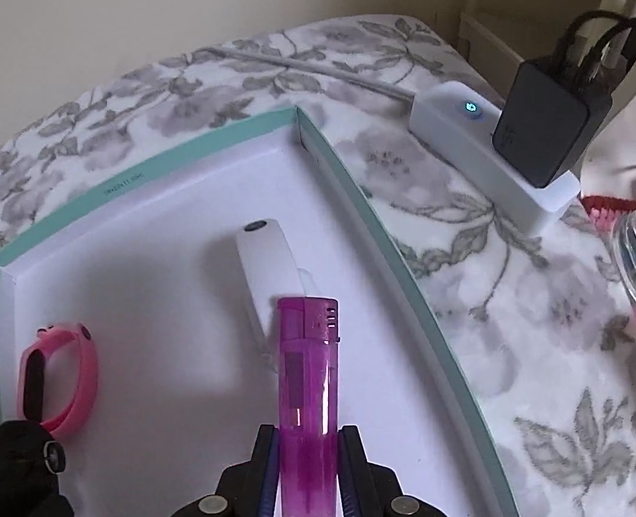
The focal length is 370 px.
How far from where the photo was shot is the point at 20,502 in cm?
7.7

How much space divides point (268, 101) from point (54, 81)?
0.266 m

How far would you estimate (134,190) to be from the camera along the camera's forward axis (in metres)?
0.203

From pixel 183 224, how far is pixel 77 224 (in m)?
0.075

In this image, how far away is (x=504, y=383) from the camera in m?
0.150

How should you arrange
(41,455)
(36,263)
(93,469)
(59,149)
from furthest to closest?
(59,149) → (36,263) → (93,469) → (41,455)

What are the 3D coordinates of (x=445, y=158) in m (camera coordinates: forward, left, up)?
(0.222, -0.081, 0.068)

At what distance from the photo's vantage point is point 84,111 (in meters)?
0.292

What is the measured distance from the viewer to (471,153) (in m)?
0.199

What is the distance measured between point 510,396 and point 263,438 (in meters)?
0.118

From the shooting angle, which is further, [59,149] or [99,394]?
[59,149]

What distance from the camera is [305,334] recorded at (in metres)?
0.113

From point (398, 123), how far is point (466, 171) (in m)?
0.060

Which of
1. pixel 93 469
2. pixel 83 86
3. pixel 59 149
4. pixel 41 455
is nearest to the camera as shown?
pixel 41 455

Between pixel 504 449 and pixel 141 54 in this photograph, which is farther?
pixel 141 54

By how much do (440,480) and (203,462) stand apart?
10.5 cm

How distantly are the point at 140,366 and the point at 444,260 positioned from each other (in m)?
0.164

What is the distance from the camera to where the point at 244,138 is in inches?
8.36

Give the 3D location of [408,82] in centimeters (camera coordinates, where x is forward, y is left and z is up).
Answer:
(27.1, -7.3, 14.9)

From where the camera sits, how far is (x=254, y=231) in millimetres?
143

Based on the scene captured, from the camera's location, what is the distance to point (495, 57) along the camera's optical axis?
0.331 m

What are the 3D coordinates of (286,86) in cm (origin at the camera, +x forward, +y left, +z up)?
(26.7, 2.3, 13.8)

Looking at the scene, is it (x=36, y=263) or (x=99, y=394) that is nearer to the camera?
(x=99, y=394)
